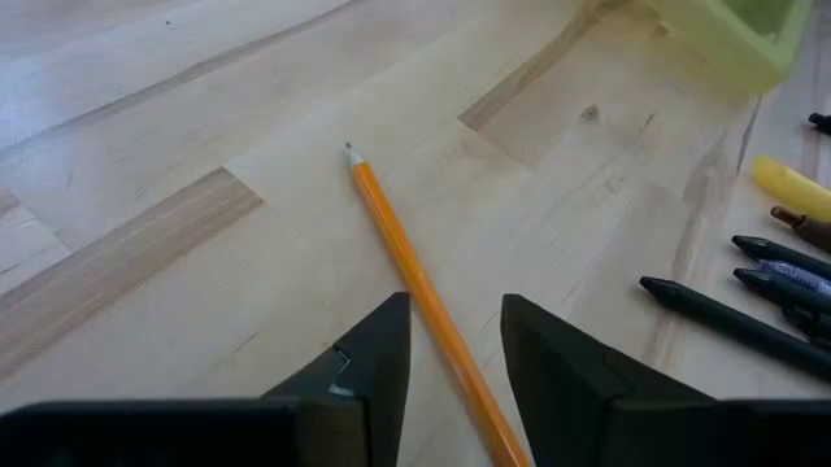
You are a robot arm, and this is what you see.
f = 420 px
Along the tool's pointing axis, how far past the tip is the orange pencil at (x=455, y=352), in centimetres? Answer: 1.8 centimetres.
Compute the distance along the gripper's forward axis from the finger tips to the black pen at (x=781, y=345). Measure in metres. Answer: 0.044 metres.
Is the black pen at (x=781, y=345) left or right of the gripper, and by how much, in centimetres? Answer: Right 13.3 centimetres.
